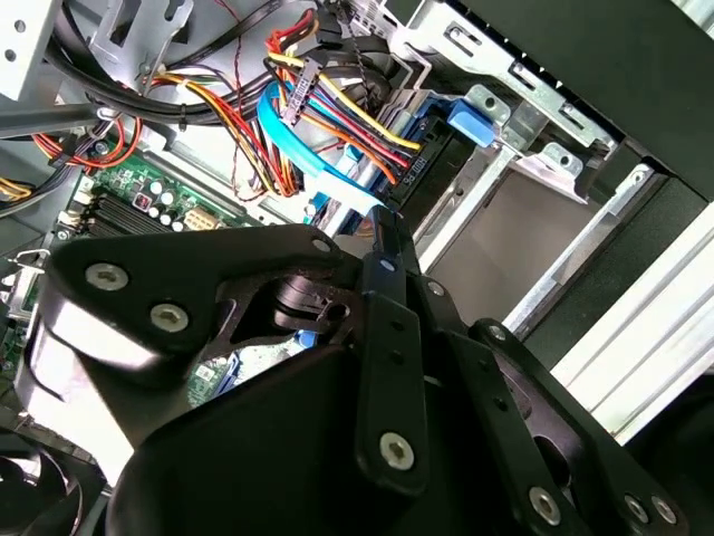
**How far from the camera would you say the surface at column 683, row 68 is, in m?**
0.138 m.

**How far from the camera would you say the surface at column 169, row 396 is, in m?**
0.071 m.

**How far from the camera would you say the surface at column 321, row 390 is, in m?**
0.079 m.

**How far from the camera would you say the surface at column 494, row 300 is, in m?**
0.234 m.

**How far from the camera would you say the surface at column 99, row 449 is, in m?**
0.070 m.

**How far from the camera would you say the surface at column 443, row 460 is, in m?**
0.075 m.

